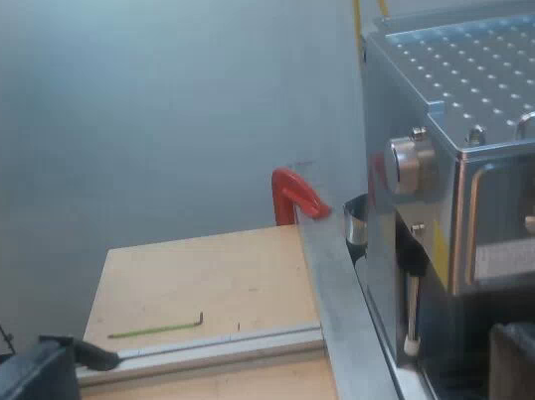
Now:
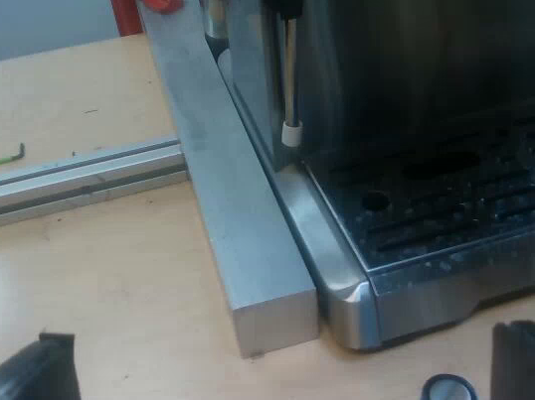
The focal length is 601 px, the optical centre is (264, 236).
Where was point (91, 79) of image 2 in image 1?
[254, 262]
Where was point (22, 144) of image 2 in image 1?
[201, 313]
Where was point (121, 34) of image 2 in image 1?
[278, 223]
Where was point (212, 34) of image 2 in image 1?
[352, 240]
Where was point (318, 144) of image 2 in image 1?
[432, 352]
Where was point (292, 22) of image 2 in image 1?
[417, 275]
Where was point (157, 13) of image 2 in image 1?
[310, 218]
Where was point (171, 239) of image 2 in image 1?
out of view
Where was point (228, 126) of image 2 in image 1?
[361, 323]
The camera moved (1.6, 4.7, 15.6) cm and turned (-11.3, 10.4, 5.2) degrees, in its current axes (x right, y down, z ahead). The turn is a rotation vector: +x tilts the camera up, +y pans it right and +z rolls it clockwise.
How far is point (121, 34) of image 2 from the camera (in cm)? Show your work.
Same point in image 1: (278, 223)
Lens distortion: small
With the camera's turn undone = (278, 223) rotated by (11.3, -10.4, -5.2) degrees = (160, 105)
Disparity in y = 105 - 34 = 71 px
Pixels from centre = 105 - 236 = -131 px
Depth = (focal length * move down - pixels from centre * move ahead) / disparity = (601 * 4.7 - (-131) * 15.6) / 71 = (2824.7 - (-2043.6)) / 71 = 4868.3 / 71 = 68.6 cm
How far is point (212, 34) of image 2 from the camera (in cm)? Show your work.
Same point in image 1: (352, 240)
Lens distortion: small
With the camera's turn undone = (352, 240) rotated by (11.3, -10.4, -5.2) degrees = (237, 117)
Disparity in y = 117 - 34 = 83 px
Pixels from centre = 117 - 236 = -119 px
Depth = (focal length * move down - pixels from centre * move ahead) / disparity = (601 * 4.7 - (-119) * 15.6) / 83 = (2824.7 - (-1856.4)) / 83 = 4681.1 / 83 = 56.4 cm
